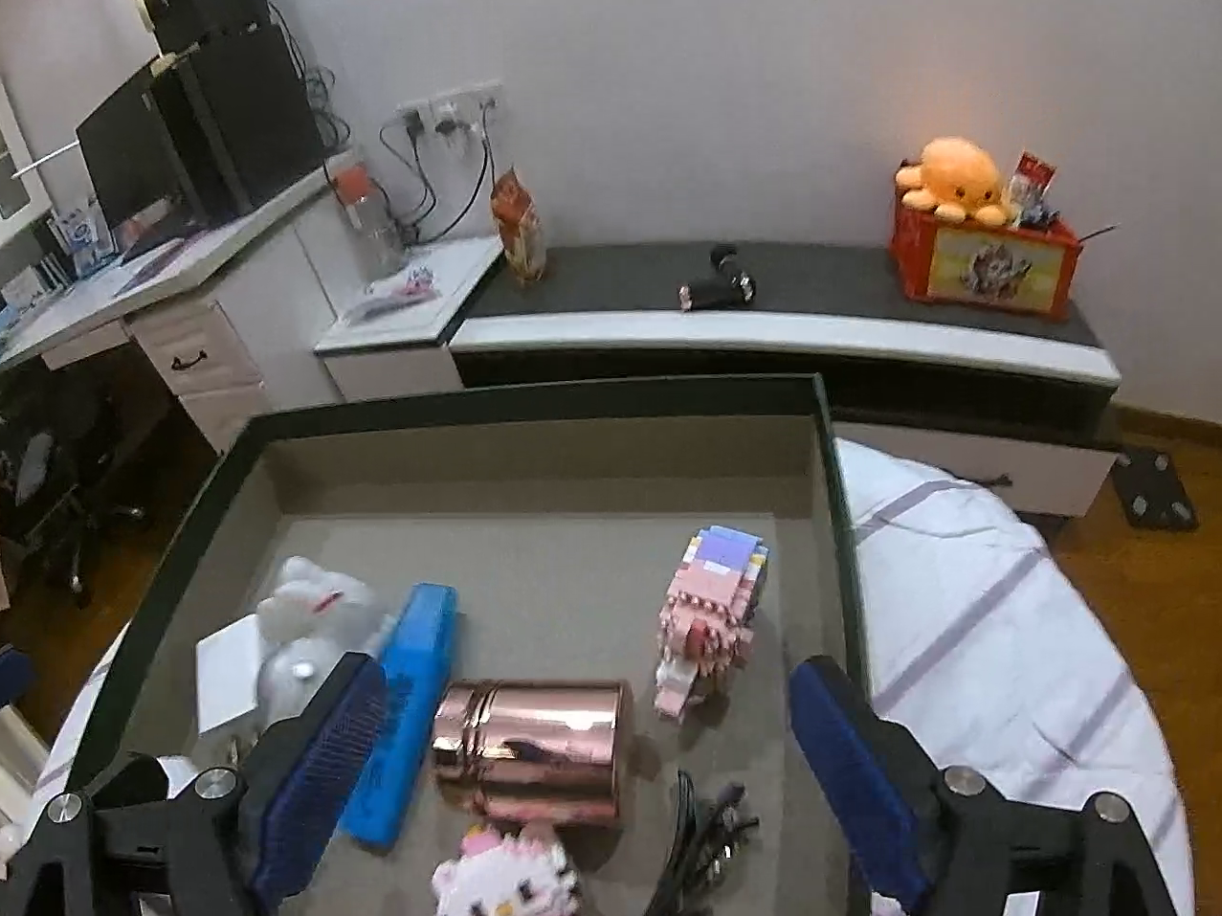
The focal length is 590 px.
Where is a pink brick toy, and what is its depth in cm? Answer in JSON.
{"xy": [716, 588], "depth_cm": 16.5}
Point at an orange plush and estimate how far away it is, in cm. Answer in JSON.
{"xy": [955, 182], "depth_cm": 68.0}
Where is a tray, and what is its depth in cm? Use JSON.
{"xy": [556, 502], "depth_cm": 26.5}
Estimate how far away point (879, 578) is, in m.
0.211
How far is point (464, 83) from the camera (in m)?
0.927
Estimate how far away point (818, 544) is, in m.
0.211
